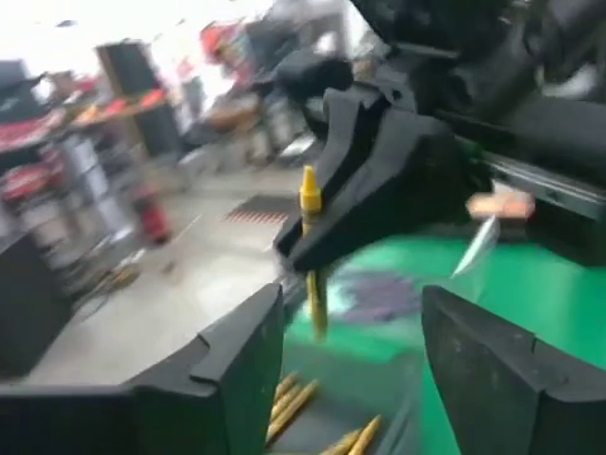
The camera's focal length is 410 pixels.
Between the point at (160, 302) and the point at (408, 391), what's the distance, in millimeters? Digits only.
2413

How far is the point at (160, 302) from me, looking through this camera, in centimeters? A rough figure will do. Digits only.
249

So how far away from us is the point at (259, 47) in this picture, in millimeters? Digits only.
4117

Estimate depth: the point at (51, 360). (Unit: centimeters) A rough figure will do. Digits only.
216

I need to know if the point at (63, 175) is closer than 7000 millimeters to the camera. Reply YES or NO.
YES

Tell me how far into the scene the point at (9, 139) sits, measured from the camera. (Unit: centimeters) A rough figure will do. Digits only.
284

